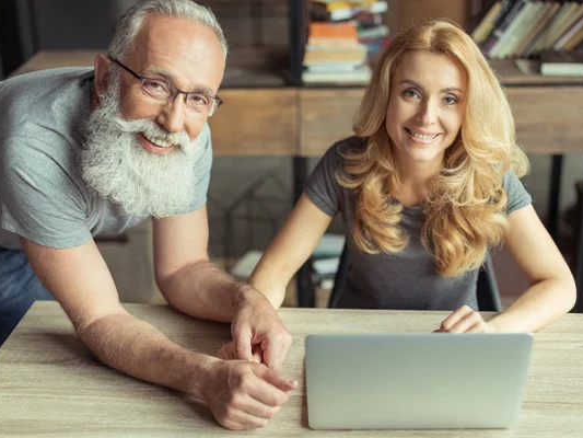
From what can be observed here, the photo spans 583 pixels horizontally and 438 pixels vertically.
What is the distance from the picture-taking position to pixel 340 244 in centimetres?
338

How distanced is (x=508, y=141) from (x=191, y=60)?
2.31 ft

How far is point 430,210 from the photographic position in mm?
1840

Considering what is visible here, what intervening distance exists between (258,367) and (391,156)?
2.22ft

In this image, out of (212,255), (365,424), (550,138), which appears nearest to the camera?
(365,424)

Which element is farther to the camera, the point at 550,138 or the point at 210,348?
the point at 550,138

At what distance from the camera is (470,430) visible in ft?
4.36

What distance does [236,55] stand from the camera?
3.24 meters

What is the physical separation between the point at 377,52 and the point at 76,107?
1715mm

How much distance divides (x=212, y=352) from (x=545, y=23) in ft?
6.62

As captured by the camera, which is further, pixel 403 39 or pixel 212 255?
pixel 212 255

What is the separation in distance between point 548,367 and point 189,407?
0.64 meters

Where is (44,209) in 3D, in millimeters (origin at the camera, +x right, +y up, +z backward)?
(-455, 17, -1533)

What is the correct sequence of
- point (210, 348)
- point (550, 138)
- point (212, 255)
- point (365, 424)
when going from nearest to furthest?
point (365, 424) → point (210, 348) → point (550, 138) → point (212, 255)

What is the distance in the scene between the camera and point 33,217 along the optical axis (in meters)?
1.53

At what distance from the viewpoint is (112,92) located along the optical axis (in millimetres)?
1598

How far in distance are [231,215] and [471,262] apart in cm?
251

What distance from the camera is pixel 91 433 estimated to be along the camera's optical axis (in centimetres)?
134

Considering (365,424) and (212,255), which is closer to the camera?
(365,424)

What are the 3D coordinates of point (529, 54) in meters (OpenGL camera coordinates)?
(0.88, 0.61, -3.04)

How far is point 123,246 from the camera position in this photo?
10.7 feet

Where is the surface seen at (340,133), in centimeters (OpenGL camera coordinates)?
(17, 30, -294)

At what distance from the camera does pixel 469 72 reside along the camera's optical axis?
1672mm
